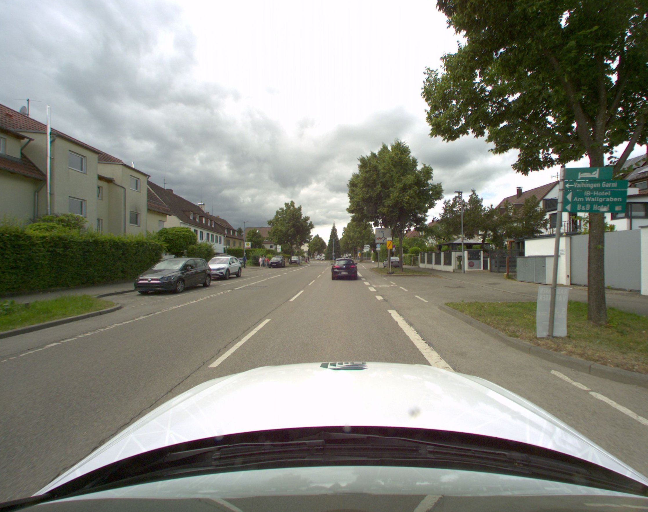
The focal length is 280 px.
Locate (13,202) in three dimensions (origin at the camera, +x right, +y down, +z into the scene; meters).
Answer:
(-16.29, -2.79, 15.86)

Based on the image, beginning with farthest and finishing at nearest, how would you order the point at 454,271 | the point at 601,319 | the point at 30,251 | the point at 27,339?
the point at 454,271 → the point at 30,251 → the point at 27,339 → the point at 601,319

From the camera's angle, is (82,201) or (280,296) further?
(82,201)

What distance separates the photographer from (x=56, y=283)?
12987 millimetres

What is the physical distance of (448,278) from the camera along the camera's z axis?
57.4 feet

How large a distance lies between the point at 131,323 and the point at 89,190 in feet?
57.2

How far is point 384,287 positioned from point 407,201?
364 inches

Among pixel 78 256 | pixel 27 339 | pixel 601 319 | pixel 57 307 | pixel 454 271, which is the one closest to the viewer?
pixel 601 319

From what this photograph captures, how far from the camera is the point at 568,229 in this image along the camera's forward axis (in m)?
24.2

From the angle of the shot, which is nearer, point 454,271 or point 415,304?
point 415,304

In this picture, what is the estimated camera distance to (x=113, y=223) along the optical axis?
22.0 metres

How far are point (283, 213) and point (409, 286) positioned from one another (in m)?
38.5

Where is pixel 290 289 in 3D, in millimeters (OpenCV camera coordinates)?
(-1521, 1543, 13302)

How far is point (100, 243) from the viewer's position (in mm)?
15043

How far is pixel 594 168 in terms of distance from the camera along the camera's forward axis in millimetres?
4757

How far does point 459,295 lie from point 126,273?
17.8 m

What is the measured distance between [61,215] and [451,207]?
24.3 metres

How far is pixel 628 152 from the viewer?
4.61 meters

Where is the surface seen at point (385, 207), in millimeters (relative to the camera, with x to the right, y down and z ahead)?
(4936, -3789, 21898)

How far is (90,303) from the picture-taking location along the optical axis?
9.11m

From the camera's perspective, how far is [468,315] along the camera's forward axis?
6.28 metres

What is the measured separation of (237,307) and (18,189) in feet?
53.5

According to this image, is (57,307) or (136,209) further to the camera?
(136,209)
